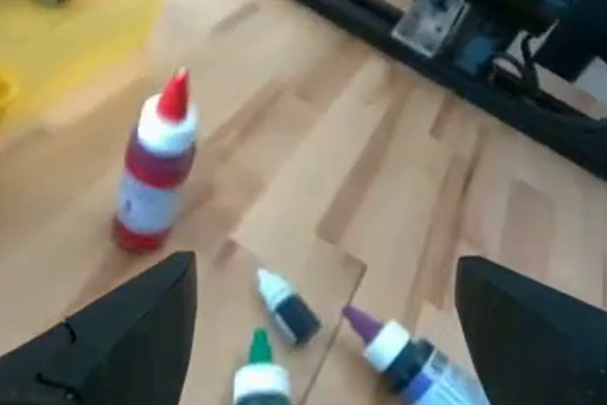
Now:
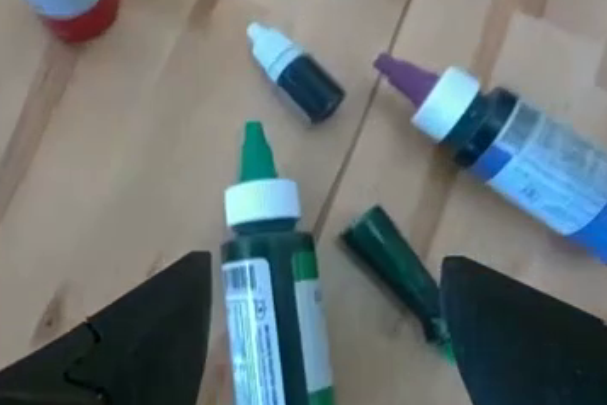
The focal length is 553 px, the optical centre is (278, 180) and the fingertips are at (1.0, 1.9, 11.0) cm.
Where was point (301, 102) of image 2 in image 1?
[291, 326]
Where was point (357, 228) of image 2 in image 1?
out of view
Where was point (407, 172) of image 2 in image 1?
[356, 394]
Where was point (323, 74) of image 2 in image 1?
[308, 309]
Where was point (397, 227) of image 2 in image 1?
out of view
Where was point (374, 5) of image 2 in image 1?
[337, 278]
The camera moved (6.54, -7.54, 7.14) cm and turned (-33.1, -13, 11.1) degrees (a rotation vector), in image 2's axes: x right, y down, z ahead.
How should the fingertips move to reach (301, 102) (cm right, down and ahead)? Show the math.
Same point in image 1: (291, 326)
Lens distortion: small
Corrected for the turn = (291, 326) rotated by (33.1, 13, -11.1) degrees = (421, -22)
Shift in y = -22 - 102 = -124 px
Pixels from centre = -22 - 180 = -202 px
Depth = (focal length · move down - pixels from centre · move ahead) / shift = (553 · (-7.54) - (-202) · 7.14) / (-124) = (-4169.62 - (-1442.28)) / (-124) = -2727.34 / (-124) = 22.0 cm
Right of the camera = (x - centre x) · depth / focal length = (301 - 278) · 22.0 / 553 = 0.9 cm
Down from the camera = (y - centre y) · depth / focal length = (102 - 180) · 22.0 / 553 = -3.1 cm
From the fingertips = (right, down, depth) - fingertips = (0.9, -3.1, 22.0) - (1.0, 1.9, 11.0) = (-0.1, -5.0, 11.0) cm
If I closed now, would that point be between the fingertips? no
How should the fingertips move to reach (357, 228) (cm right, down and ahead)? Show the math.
Same point in image 1: out of view, so can't triangulate
Estimated depth ≈ 20.7 cm
Right of the camera = (x - centre x) · depth / focal length = (357 - 278) · 20.7 / 553 = 3.0 cm
Down from the camera = (y - centre y) · depth / focal length = (228 - 180) · 20.7 / 553 = 1.8 cm
From the fingertips = (right, down, depth) - fingertips = (3.0, 1.8, 20.7) - (1.0, 1.9, 11.0) = (2.0, -0.1, 9.7) cm
If I closed now, would that point be between the fingertips? no
